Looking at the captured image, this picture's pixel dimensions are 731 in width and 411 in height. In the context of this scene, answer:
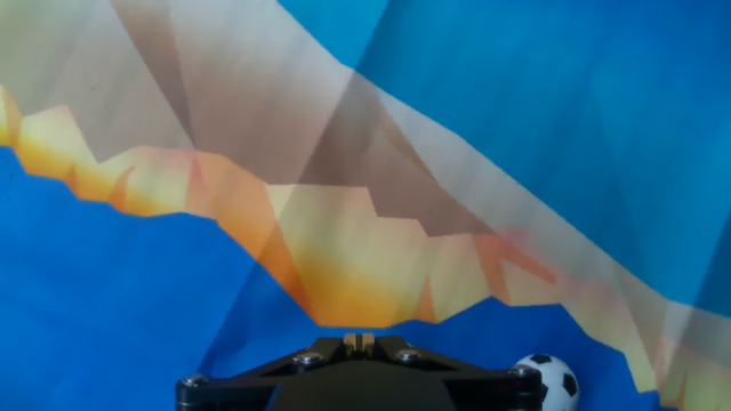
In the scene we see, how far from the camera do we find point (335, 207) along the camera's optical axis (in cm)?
29.8

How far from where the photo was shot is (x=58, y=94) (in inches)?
11.93

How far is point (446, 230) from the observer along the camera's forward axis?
0.971ft

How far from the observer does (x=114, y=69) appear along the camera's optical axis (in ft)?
0.994

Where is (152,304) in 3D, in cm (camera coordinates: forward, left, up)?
(29.7, 12.4, -5.9)

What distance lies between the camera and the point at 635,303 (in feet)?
0.955

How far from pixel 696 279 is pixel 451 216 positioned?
14.0 centimetres

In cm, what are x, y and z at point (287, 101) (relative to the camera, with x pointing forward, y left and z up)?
(30.0, 4.8, 5.8)

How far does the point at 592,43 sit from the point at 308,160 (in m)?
0.176

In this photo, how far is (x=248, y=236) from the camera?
0.977 ft

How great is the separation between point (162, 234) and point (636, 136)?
0.910 ft

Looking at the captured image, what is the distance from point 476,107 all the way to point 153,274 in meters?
0.210

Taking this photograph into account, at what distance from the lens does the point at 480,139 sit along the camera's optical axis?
297mm

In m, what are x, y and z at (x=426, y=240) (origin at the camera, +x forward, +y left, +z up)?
(0.296, -0.033, -0.023)

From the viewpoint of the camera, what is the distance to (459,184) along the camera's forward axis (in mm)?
297

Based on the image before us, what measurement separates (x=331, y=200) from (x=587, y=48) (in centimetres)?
17.1

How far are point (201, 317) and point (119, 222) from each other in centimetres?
7.3

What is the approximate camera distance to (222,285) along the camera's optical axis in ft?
0.974
